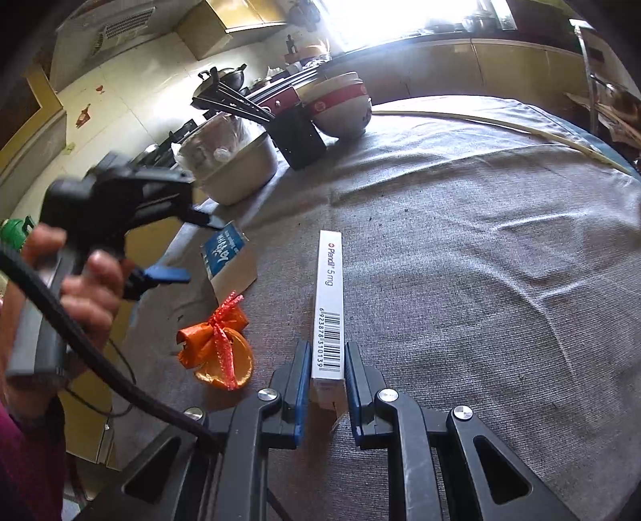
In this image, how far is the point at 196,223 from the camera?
20.1cm

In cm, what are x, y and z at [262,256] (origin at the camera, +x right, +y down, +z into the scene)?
(-6.9, -2.9, 26.9)

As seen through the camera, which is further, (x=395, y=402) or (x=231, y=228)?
(x=231, y=228)

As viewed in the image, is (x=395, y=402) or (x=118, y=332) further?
(x=118, y=332)

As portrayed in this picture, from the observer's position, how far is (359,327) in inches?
6.46

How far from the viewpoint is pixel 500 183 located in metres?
0.18

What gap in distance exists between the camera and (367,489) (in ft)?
0.32

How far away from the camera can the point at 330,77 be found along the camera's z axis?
1.04 metres

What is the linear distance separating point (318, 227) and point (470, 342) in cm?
18.4

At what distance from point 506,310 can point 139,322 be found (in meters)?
0.49

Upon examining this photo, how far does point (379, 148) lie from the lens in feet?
1.02

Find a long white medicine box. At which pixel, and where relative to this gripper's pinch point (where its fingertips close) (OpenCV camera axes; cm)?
(330, 296), offset (0.2, -2.9, -0.2)

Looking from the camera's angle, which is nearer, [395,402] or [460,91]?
[395,402]

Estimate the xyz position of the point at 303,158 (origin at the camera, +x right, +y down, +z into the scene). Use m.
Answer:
(-0.036, -0.209, 0.379)

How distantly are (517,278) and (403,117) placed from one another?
387 mm

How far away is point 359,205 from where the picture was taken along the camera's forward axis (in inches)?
9.71

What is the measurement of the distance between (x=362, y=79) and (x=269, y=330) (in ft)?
4.70

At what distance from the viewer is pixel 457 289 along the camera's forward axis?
0.480 ft
